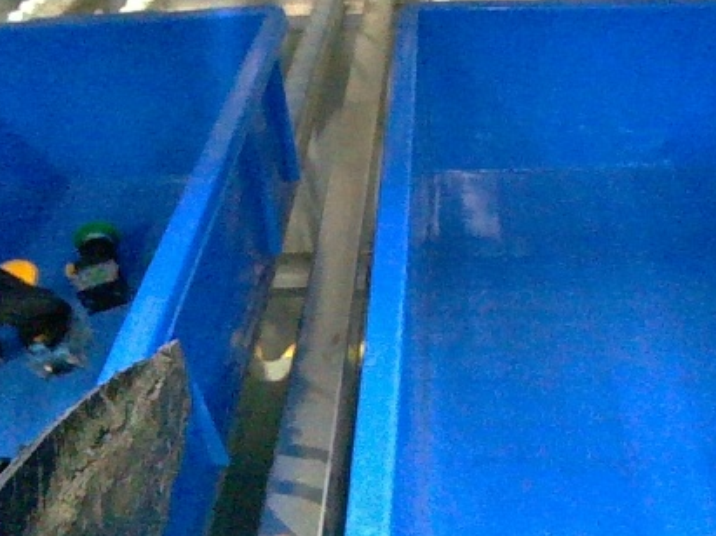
The point at x=312, y=362 appears at a camera distance of 19.7 inches.
From the lens, the point at x=187, y=328 is about 15.1 inches away.
The picture puts the point at x=176, y=373 at a depth of 4.1 inches.
Between the point at x=673, y=314 and the point at x=575, y=206, the nearer to the camera turns out to be the point at x=673, y=314.
The camera is separated from the point at x=263, y=154 by 21.4 inches.
